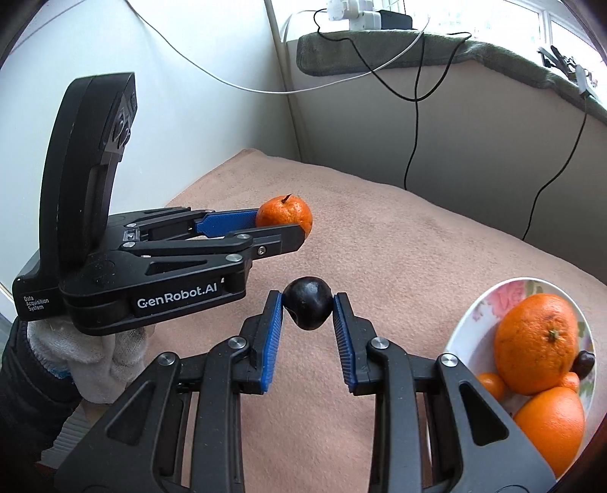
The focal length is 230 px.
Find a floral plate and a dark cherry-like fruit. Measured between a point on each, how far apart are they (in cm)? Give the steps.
Floral plate: at (470, 343), depth ≈ 11.6 cm
Dark cherry-like fruit: at (306, 298), depth ≈ 11.0 cm
Offset in the image plane ≈ 11.8 cm
Depth offset = 11.6 - 11.0 = 0.6 cm
Straight-line distance = sqrt(offset in the image plane^2 + depth offset^2) = sqrt(11.8^2 + 0.6^2) = 11.8 cm
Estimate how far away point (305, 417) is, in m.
0.125
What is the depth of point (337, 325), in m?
0.102
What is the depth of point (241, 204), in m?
0.293
